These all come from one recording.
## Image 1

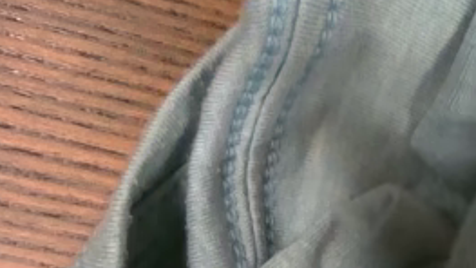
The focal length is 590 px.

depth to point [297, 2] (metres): 0.075
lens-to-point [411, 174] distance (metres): 0.085
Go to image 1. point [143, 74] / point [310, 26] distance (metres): 0.030
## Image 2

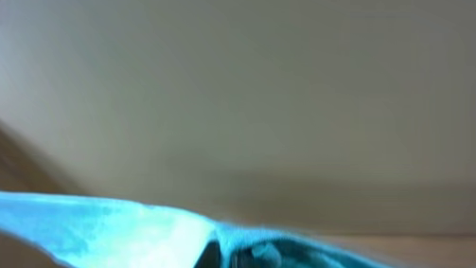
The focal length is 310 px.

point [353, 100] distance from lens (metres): 0.433
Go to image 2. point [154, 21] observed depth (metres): 0.454
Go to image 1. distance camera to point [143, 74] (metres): 0.095
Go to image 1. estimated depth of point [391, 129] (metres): 0.085
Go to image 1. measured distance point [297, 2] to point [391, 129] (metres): 0.024
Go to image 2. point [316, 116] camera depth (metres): 0.476
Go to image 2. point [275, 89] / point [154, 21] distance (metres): 0.205
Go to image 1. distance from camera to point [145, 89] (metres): 0.095
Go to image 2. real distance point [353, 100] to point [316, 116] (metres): 0.062
